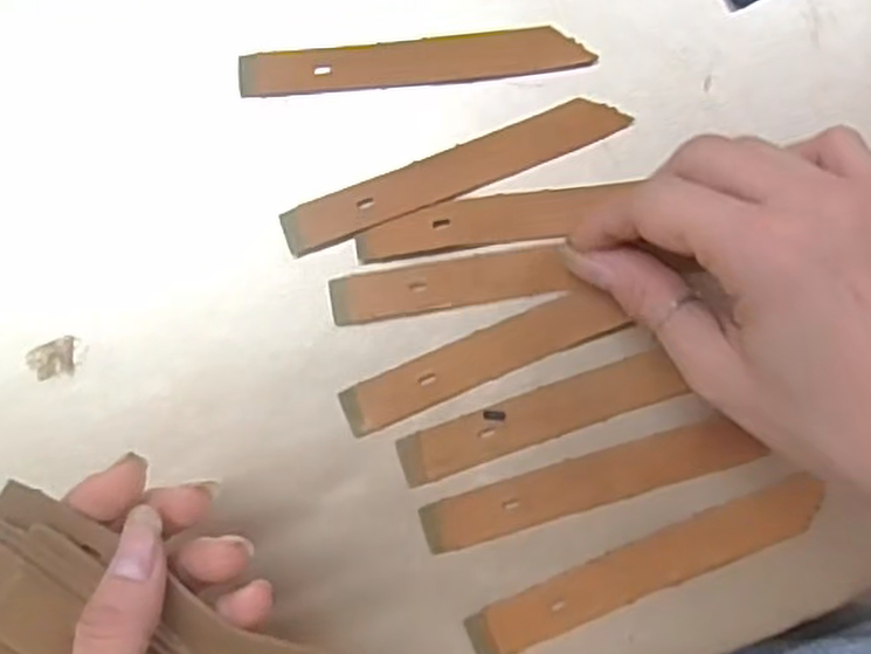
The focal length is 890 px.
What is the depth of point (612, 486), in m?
0.287
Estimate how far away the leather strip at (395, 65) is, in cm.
31.8
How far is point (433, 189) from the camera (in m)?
0.310
